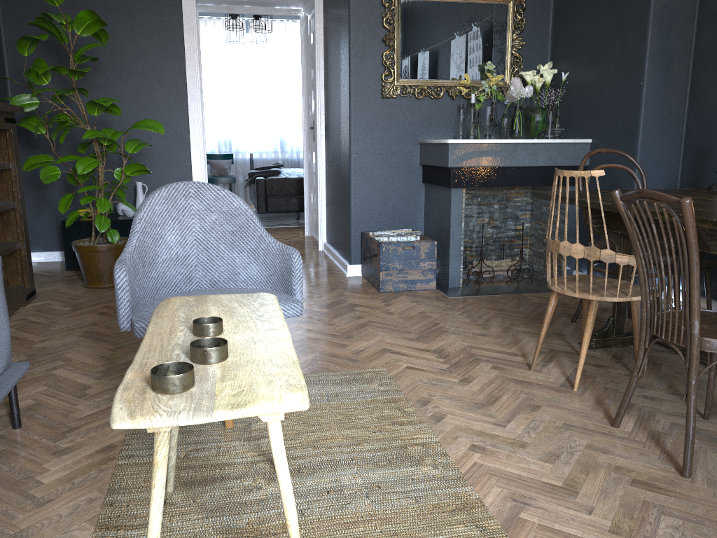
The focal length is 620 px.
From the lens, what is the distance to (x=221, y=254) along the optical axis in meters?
2.39

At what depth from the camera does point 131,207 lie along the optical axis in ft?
13.8

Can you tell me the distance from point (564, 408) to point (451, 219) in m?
1.99

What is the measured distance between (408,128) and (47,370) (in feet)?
9.36

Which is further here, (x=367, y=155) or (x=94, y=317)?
(x=367, y=155)

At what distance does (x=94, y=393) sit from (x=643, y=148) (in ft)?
10.5

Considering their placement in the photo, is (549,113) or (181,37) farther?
(181,37)

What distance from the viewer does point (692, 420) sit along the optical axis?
179cm

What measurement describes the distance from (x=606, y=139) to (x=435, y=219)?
47.5 inches

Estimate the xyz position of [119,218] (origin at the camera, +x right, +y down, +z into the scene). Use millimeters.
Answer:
(-1853, -470, 4810)

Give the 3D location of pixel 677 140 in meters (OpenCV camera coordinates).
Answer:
(1.89, -0.82, 3.67)

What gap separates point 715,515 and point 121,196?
394 centimetres

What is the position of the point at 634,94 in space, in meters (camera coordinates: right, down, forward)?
(1.62, -1.08, 3.64)

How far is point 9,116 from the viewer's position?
3593mm

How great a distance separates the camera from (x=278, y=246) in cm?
231

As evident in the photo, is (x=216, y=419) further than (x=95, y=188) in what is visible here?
No

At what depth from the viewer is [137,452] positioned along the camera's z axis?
195cm

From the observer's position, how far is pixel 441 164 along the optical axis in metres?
4.06

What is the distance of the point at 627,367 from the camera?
2.68 meters

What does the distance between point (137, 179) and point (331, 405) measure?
3624 millimetres

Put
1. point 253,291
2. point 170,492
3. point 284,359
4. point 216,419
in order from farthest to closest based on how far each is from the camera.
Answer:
point 253,291
point 170,492
point 284,359
point 216,419

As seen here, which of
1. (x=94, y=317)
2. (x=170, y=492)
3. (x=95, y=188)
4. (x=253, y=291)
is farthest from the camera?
(x=95, y=188)

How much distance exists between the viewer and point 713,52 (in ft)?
11.3
